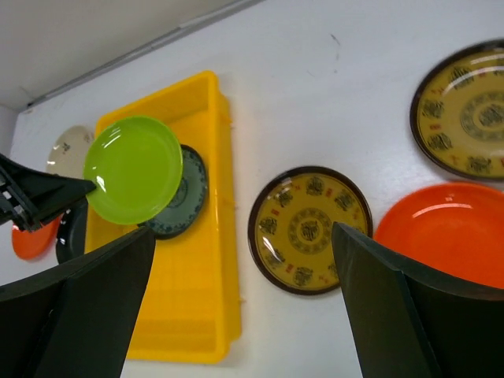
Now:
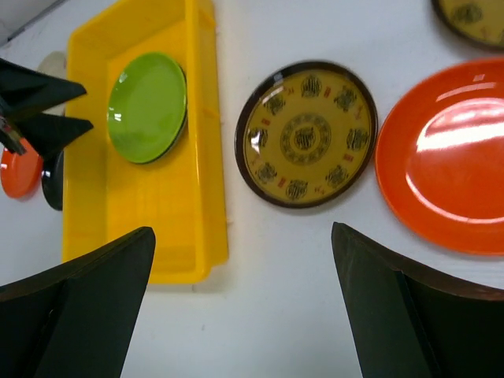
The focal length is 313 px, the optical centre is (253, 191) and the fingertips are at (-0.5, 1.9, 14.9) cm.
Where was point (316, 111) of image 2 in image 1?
[319, 207]
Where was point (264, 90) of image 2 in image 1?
[274, 185]
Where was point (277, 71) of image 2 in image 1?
[286, 171]
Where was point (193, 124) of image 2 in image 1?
[214, 202]
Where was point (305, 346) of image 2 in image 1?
out of view
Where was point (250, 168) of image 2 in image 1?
[261, 252]
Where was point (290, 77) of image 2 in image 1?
[296, 177]
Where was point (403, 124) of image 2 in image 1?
[394, 228]
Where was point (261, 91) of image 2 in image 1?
[272, 186]
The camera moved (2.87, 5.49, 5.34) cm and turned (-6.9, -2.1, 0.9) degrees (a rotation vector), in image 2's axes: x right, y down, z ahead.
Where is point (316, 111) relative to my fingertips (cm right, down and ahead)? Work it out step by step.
Match in image 1: (319, 207)
Lens distortion: small
Without the rotation = (319, 207) rotated by (6.9, 2.1, -0.9) degrees = (331, 168)
Shift in y = 168 - 111 = 57 px
Pixels from centre = 168 - 191 = -23 px
Depth = (focal length * move down - pixels from centre * move ahead) / shift = (313 * 5.49 - (-23) * 5.34) / 57 = (1718.37 - (-122.82)) / 57 = 1841.19 / 57 = 32.3 cm
Right of the camera = (x - centre x) * depth / focal length = (316 - 253) * 32.3 / 313 = 6.5 cm
Down from the camera = (y - centre y) * depth / focal length = (111 - 191) * 32.3 / 313 = -8.3 cm
Offset = (right, down, depth) - fingertips = (6.5, -8.3, 32.3) - (-0.5, 1.9, 14.9) = (7.0, -10.2, 17.4) cm
Between the fingers? no
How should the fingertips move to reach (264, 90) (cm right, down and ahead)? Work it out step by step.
Match in image 1: (274, 185)
Lens distortion: small
Without the rotation = (274, 185) rotated by (6.9, 2.1, -0.9) degrees = (285, 147)
Shift in y = 147 - 90 = 57 px
Pixels from centre = 147 - 191 = -44 px
Depth = (focal length * move down - pixels from centre * move ahead) / shift = (313 * 5.49 - (-44) * 5.34) / 57 = (1718.37 - (-234.96)) / 57 = 1953.33 / 57 = 34.3 cm
Right of the camera = (x - centre x) * depth / focal length = (264 - 253) * 34.3 / 313 = 1.2 cm
Down from the camera = (y - centre y) * depth / focal length = (90 - 191) * 34.3 / 313 = -11.1 cm
Offset = (right, down, depth) - fingertips = (1.2, -11.1, 34.3) - (-0.5, 1.9, 14.9) = (1.7, -13.0, 19.4) cm
Between the fingers? no
